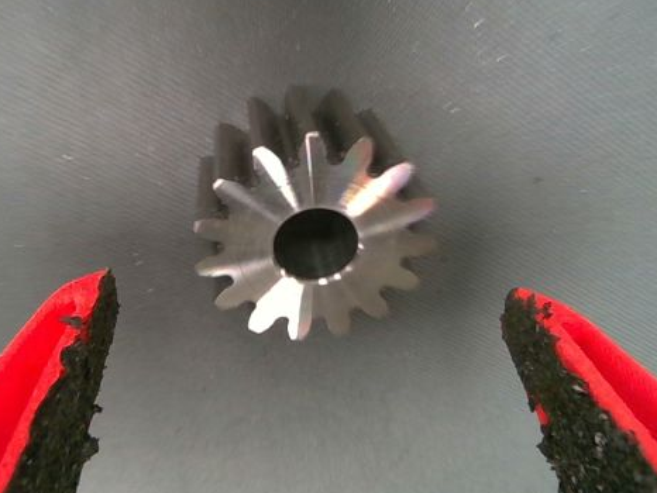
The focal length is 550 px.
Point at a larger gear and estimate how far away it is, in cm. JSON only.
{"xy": [302, 217], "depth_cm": 10.4}
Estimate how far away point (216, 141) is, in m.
0.11
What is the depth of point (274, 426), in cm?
15.1
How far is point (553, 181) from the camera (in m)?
0.12
